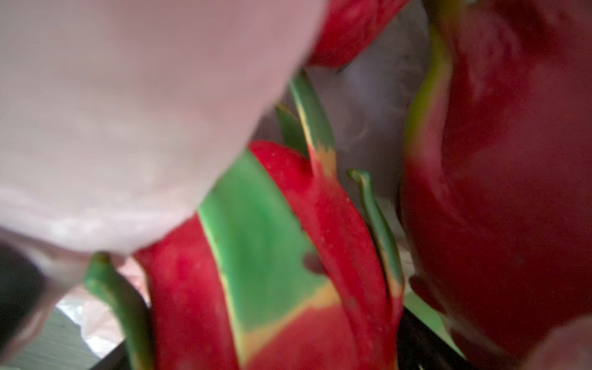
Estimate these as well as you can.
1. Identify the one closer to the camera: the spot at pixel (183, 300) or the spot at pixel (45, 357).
The closer one is the spot at pixel (183, 300).
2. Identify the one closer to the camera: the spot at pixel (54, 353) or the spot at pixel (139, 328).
The closer one is the spot at pixel (139, 328).
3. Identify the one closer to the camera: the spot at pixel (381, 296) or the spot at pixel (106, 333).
The closer one is the spot at pixel (381, 296).
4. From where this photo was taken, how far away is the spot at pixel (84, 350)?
That's 15.0 cm.
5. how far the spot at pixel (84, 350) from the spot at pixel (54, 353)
Roughly 2.3 cm.
